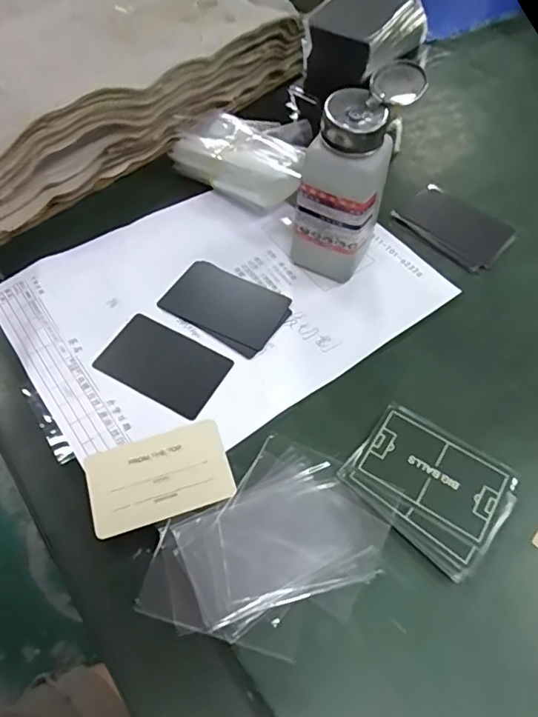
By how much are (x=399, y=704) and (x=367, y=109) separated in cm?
33.8

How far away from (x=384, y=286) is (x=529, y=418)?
0.142m

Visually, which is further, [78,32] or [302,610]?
[78,32]

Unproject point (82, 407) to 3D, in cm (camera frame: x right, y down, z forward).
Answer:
(-12.3, 3.2, 34.8)

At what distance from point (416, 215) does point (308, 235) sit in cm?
12.6

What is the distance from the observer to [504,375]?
37.0 centimetres

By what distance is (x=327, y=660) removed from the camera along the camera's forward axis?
278mm

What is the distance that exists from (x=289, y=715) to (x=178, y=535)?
0.353ft

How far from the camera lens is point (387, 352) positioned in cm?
37.9

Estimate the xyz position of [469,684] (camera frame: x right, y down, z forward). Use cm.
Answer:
(10.3, 16.7, 27.0)

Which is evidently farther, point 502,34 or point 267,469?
point 502,34

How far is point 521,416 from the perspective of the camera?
14.05 inches

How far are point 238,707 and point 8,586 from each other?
996 mm

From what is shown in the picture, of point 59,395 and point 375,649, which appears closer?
point 375,649

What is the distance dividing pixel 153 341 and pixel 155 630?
18.7cm

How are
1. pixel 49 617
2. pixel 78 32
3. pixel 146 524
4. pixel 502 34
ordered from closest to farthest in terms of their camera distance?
pixel 146 524, pixel 78 32, pixel 502 34, pixel 49 617

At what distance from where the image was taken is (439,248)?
44.1 cm

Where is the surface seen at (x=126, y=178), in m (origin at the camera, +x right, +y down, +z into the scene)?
(-0.129, -0.163, 0.478)

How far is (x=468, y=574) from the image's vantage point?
29.6 centimetres

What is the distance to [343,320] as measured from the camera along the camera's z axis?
398 mm

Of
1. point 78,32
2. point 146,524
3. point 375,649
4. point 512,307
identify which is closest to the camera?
point 375,649

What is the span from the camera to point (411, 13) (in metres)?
0.416

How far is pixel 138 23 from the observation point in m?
0.475
